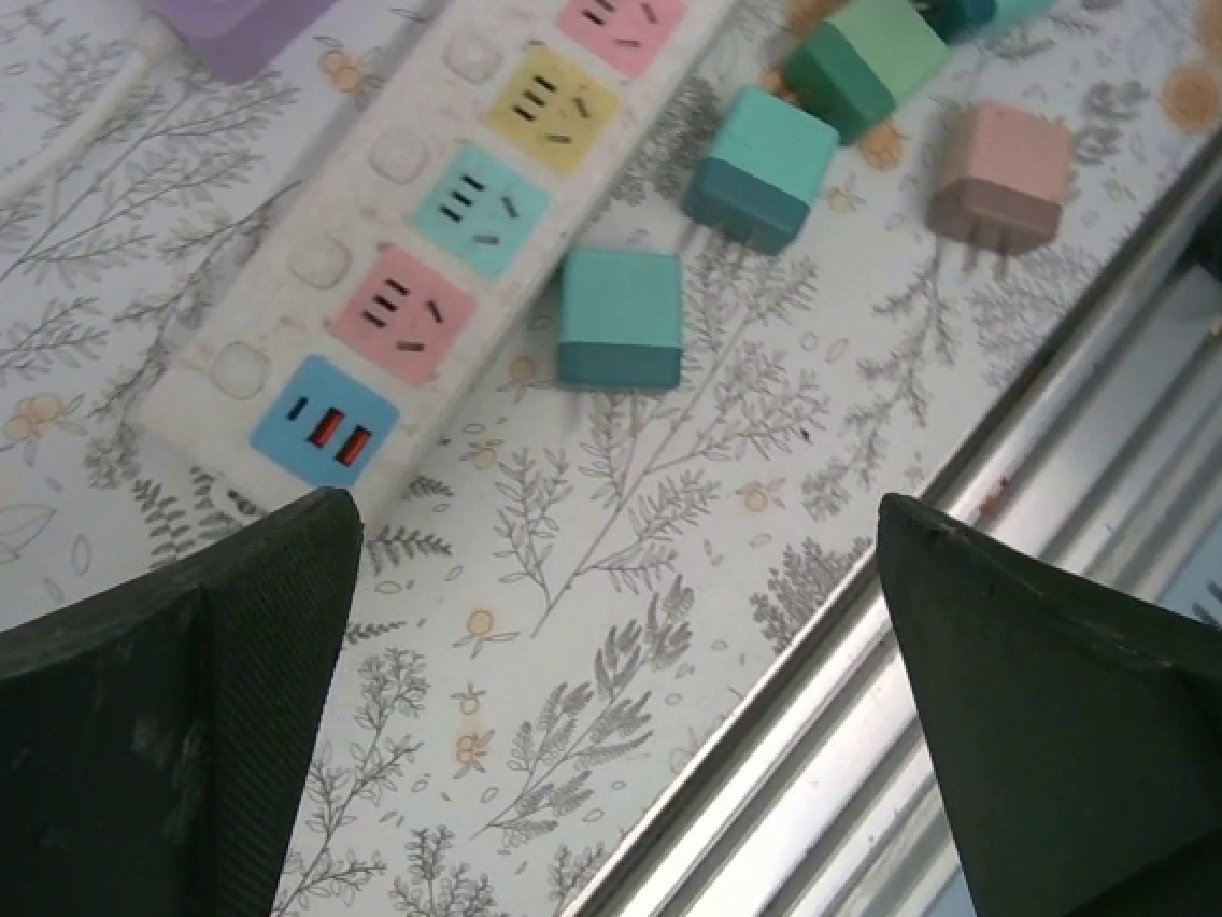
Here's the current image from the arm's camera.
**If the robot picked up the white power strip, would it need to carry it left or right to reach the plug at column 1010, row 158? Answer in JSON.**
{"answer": "right"}

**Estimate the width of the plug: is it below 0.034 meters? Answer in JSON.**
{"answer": false}

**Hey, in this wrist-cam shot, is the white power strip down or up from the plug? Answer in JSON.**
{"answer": "down"}

